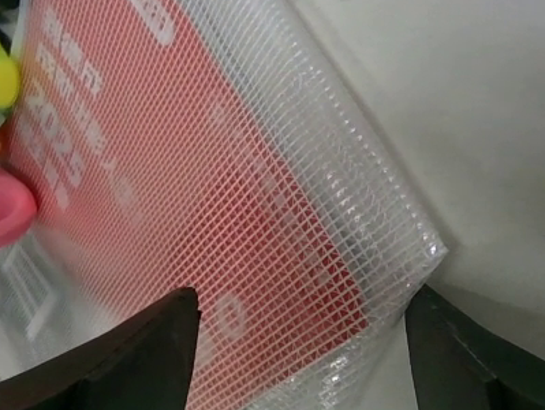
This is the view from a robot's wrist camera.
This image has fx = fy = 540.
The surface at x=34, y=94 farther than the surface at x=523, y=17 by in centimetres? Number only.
15.6
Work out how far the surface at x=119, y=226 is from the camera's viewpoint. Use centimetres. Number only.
24.0
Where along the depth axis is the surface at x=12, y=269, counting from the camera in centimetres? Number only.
34.3
